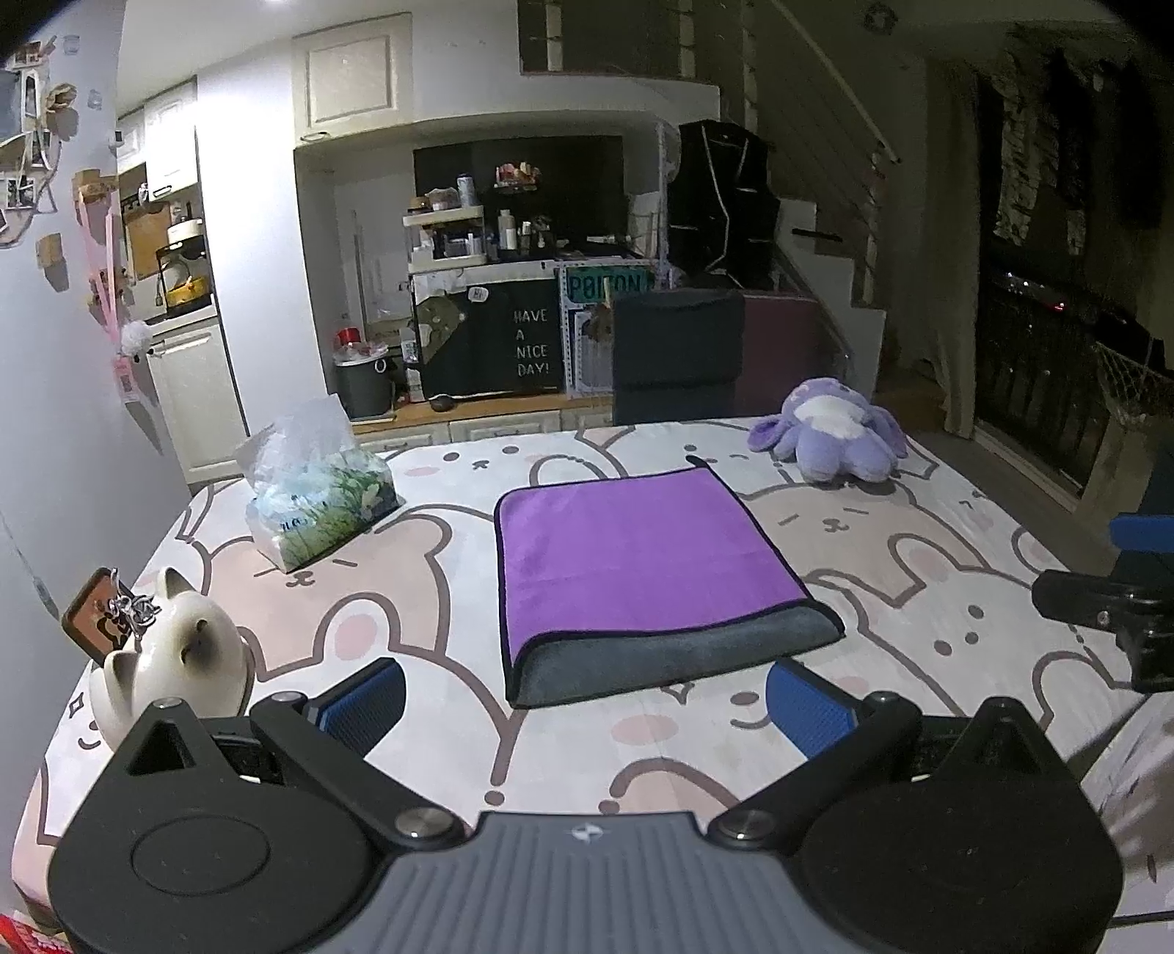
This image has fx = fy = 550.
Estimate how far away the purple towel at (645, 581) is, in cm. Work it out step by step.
Real size ≈ 29.5 cm
Endpoints: (503, 600), (786, 563)
Size in pixels = sqrt((786 - 503)^2 + (600 - 563)^2) = 285 px
Distance = focal length * real size / size in pixels = 550 * 29.5 / 285 = 56.9 cm
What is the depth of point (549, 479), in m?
0.724
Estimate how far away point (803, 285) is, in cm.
215.3
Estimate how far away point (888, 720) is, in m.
0.083
